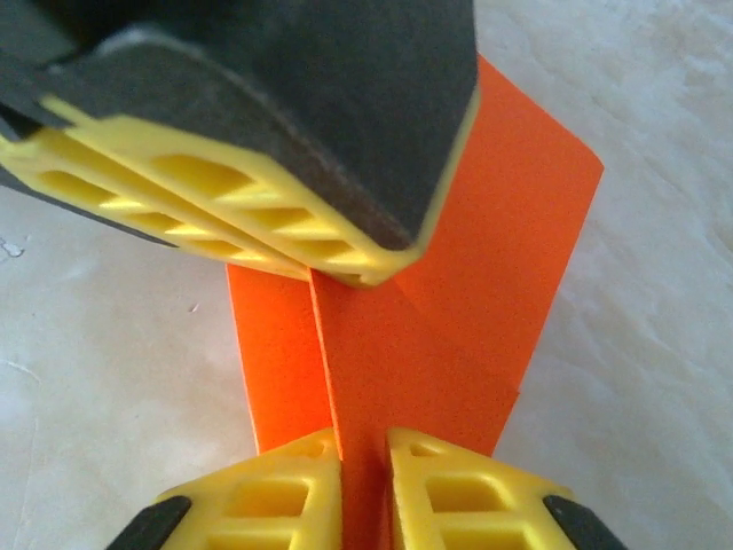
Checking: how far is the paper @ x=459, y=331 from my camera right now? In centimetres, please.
approx. 12.5cm
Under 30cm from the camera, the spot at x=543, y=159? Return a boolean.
true
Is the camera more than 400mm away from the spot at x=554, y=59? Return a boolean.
false
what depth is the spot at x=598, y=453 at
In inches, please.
approx. 4.7in
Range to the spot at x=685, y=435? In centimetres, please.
approx. 12.8cm
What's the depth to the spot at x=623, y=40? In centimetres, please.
approx. 23.2cm
